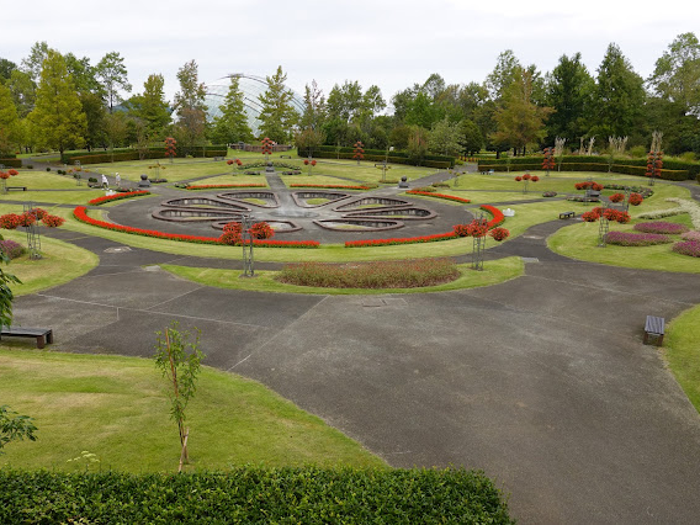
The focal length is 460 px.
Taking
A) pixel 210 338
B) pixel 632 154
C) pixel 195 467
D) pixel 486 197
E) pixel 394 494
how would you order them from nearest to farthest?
pixel 394 494 < pixel 195 467 < pixel 210 338 < pixel 486 197 < pixel 632 154

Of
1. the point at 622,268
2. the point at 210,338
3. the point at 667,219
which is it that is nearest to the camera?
the point at 210,338

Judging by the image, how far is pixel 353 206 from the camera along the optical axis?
5285 centimetres

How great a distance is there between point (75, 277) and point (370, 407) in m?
19.1

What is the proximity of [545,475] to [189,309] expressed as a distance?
1461 cm

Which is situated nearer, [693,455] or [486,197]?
[693,455]

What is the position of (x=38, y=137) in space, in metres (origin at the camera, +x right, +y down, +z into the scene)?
(-52.05, -20.91, 74.70)

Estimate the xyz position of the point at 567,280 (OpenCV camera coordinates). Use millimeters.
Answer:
(11588, 955, 24738)

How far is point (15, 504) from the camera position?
22.0 ft

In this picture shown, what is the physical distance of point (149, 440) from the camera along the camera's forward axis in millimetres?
9858

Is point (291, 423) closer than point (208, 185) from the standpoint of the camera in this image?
Yes

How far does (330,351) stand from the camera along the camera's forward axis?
15.5m

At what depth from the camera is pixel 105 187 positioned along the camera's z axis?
189ft

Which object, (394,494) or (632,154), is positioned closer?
(394,494)

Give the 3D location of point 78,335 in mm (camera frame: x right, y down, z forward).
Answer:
(-9968, 2689, 16427)

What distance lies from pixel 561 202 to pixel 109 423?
54.5 meters

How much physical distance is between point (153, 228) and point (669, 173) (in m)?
63.7

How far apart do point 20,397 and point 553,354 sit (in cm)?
1593

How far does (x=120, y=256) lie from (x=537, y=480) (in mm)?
26463

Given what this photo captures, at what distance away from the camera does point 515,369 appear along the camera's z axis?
47.8 feet

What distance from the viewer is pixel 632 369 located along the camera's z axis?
1506 centimetres

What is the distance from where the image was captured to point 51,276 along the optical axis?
23468 mm

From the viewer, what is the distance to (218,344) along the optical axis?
1589 centimetres
